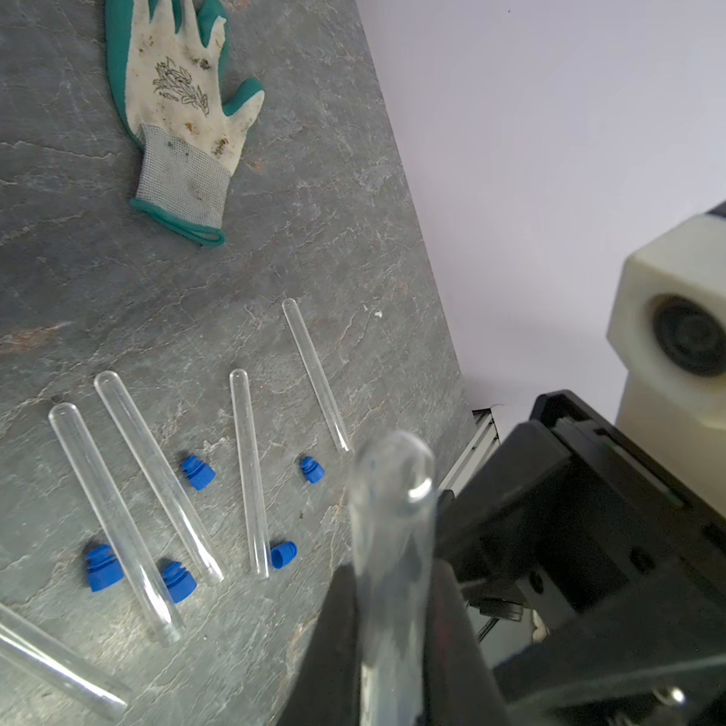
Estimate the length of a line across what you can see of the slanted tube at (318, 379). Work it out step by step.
Physical span ~ 15.2 cm
Edges: (287, 299), (346, 451)
Span in the image = sqrt((346 - 287)**2 + (451 - 299)**2) = 163 px
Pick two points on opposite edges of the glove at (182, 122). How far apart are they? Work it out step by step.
Physical span ~ 10.6 cm
Edges: (123, 122), (253, 122)
Span in the image = 253 - 123 = 130 px
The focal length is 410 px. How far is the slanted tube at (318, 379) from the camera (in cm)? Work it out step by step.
Depth = focal length * physical span / span in the image = 410 * 15.2 / 163 = 38.2 cm
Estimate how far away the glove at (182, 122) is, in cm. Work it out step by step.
Depth = focal length * physical span / span in the image = 410 * 10.6 / 130 = 33.4 cm
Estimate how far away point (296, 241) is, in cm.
40.9
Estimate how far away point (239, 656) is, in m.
0.29
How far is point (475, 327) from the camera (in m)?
0.68
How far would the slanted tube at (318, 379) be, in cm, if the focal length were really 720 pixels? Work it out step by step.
Depth = focal length * physical span / span in the image = 720 * 15.2 / 163 = 67.1 cm
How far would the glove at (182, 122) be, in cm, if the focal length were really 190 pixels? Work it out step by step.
Depth = focal length * physical span / span in the image = 190 * 10.6 / 130 = 15.5 cm
